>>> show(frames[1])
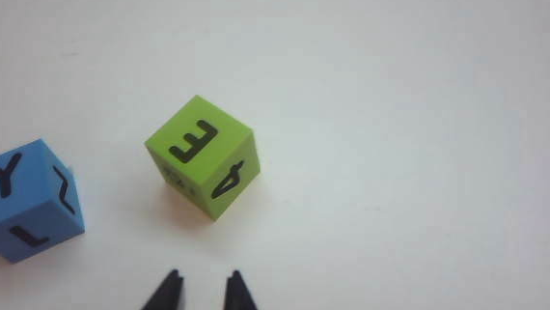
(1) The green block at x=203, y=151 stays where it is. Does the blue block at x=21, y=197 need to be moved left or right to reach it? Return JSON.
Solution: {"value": "right"}
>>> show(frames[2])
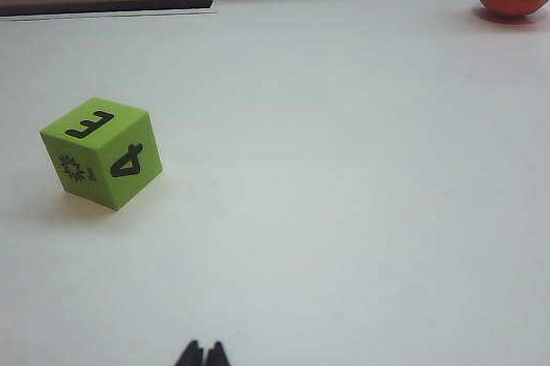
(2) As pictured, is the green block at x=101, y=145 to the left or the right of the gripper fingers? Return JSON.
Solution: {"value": "left"}
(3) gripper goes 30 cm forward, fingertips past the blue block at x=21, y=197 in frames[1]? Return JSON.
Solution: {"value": true}
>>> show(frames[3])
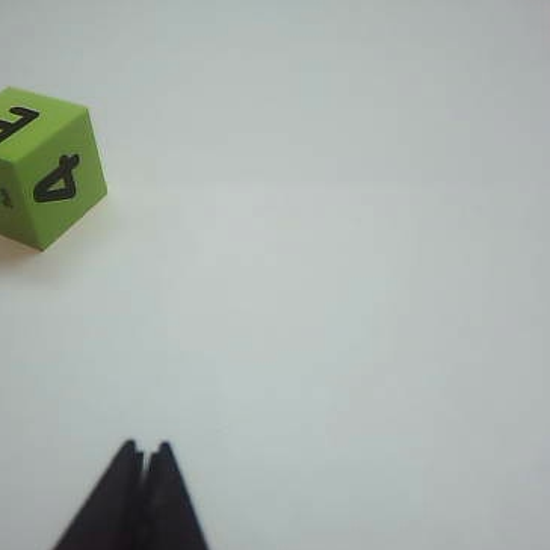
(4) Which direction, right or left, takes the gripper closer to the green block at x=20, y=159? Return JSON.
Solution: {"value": "left"}
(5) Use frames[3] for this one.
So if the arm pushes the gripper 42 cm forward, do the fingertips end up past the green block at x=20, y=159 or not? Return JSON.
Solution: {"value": true}
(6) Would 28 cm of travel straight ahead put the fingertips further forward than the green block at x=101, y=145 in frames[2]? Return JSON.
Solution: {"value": true}
